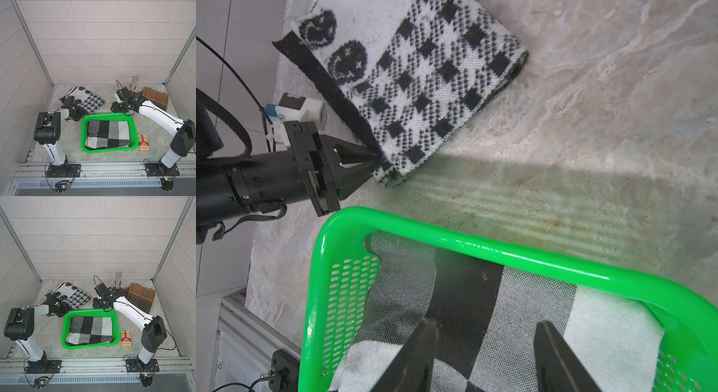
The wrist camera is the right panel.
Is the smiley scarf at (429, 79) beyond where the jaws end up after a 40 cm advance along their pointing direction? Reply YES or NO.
NO
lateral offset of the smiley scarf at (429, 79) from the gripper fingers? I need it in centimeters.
8.0 cm to the left.
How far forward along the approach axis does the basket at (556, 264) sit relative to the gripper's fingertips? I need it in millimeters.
Still 64 mm.
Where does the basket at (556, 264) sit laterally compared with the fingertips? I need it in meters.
0.049 m to the right, approximately.
